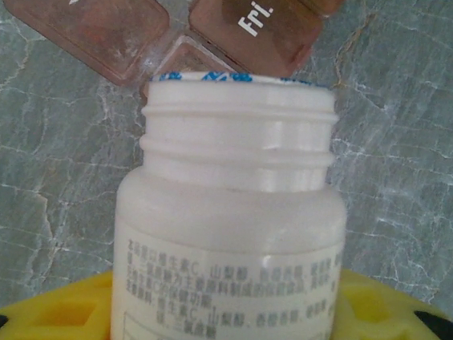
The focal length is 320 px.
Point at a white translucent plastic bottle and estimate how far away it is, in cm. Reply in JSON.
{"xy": [228, 242], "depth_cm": 4.9}
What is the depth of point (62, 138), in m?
0.12
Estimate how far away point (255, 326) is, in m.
0.05
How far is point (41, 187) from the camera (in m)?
0.12
